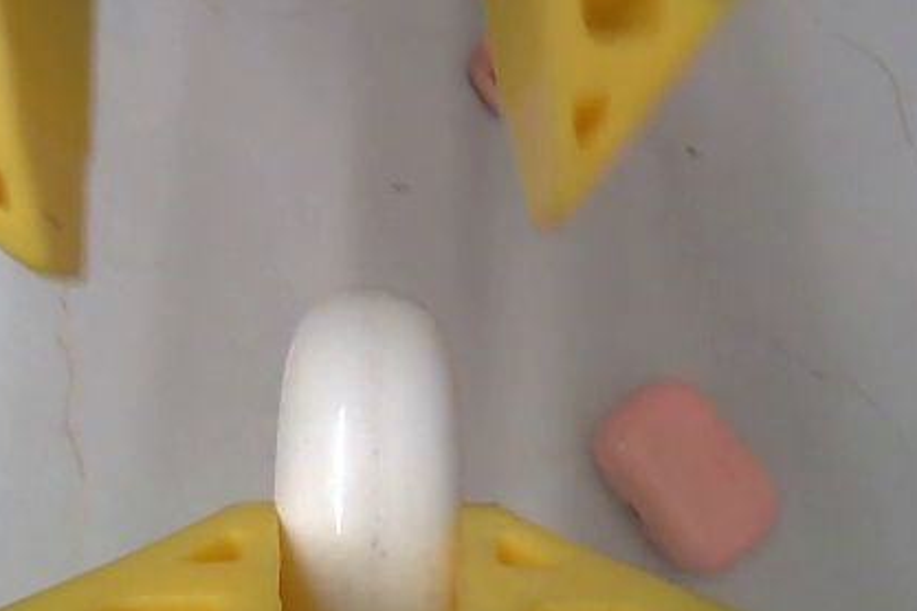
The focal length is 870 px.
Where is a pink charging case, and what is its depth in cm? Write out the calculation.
Position in the image: (685, 475)
Endpoints: (624, 401), (747, 553)
Size in pixels = √((747 − 624)² + (553 − 401)²) = 196 px
Physical size ≈ 6.0 cm
Depth = focal length × physical size ÷ size in pixels = 870 × 6.0 ÷ 196 = 26.6 cm
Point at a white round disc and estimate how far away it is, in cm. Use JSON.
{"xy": [366, 486], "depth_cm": 8.2}
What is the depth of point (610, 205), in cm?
33.9
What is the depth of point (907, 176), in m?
0.362
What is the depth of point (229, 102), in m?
0.337
